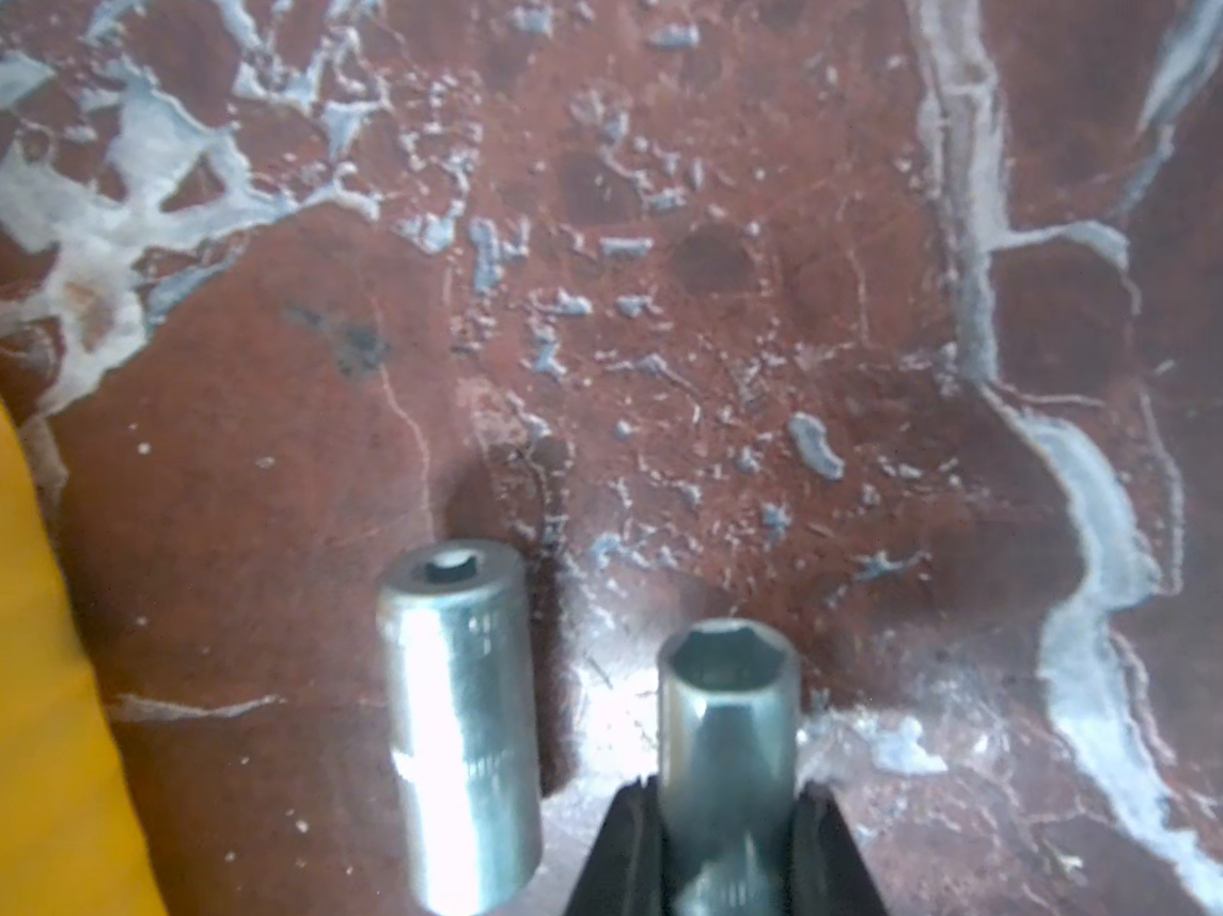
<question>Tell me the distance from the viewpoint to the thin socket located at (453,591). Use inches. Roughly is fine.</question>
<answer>4 inches</answer>
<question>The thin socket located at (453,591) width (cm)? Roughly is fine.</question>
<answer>2 centimeters</answer>
